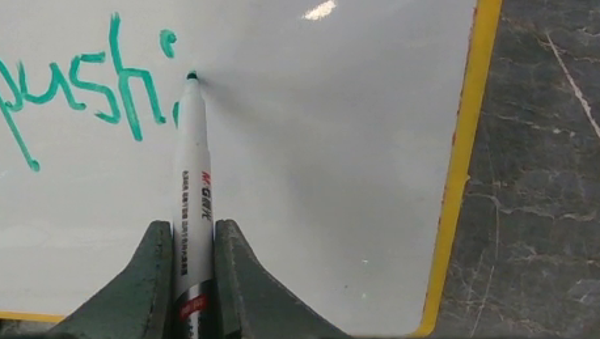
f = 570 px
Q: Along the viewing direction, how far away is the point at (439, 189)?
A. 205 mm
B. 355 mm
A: A
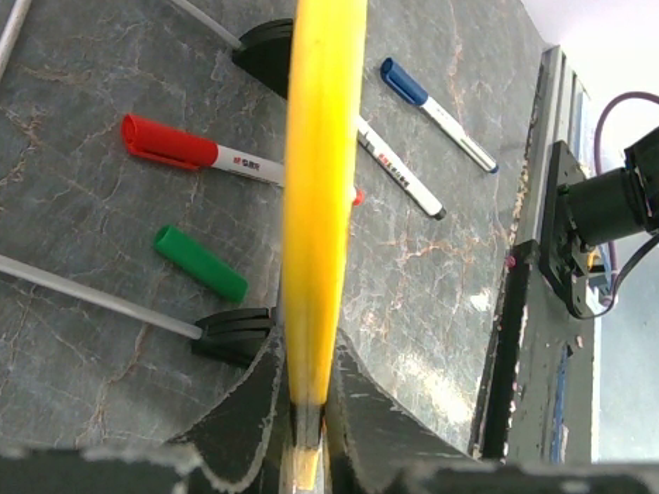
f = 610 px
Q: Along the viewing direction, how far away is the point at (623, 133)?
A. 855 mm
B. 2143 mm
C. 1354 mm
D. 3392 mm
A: A
